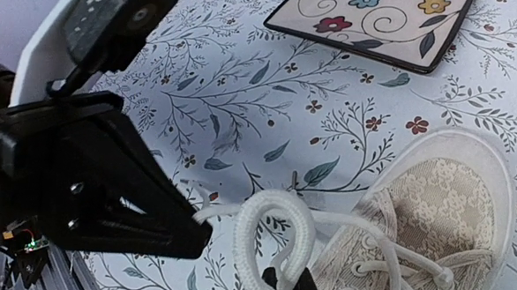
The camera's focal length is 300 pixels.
<question>To get closer to the shoe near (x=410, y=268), which way should the gripper slide sideways in the camera's view, left or right?</question>
<answer>Right</answer>
<question>Imagine arms parked at each side of the frame. Which arm, right or left, would need to stretch less to reach the shoe?</question>
<answer>Right</answer>
